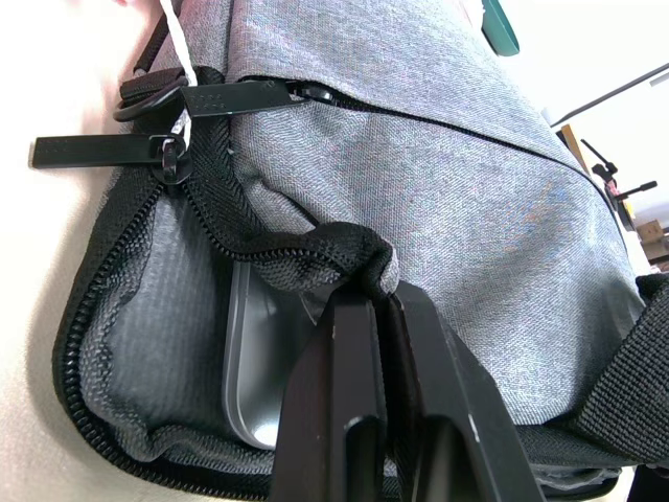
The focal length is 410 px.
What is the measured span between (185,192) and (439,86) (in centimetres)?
9.1

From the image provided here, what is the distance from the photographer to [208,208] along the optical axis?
0.10 m

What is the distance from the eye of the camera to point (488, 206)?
128 mm

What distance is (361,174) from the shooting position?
0.373ft

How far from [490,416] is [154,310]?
0.237 ft

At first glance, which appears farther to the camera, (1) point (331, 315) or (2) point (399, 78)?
(2) point (399, 78)

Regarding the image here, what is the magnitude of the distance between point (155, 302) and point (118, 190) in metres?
0.03

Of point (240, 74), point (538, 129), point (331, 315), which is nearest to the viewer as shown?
point (331, 315)

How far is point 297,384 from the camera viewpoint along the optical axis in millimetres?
63

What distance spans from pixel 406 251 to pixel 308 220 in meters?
0.03

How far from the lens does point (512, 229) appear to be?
12.8cm

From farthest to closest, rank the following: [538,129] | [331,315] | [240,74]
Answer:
[538,129]
[240,74]
[331,315]

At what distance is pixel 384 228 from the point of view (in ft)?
0.35

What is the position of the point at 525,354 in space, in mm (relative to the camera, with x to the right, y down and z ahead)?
(49, 28, 107)

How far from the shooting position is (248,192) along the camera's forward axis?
10.3cm

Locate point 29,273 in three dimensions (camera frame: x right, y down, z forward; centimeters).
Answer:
(-7.3, 0.6, 9.7)

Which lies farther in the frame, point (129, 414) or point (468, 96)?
point (468, 96)

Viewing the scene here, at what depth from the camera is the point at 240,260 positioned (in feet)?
0.29

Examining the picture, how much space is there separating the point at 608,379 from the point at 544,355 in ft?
0.07

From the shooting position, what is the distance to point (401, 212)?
0.11 meters

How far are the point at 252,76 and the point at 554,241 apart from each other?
4.05 inches

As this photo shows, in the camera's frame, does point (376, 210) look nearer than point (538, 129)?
Yes

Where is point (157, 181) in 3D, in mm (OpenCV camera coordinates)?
(-42, -15, 95)
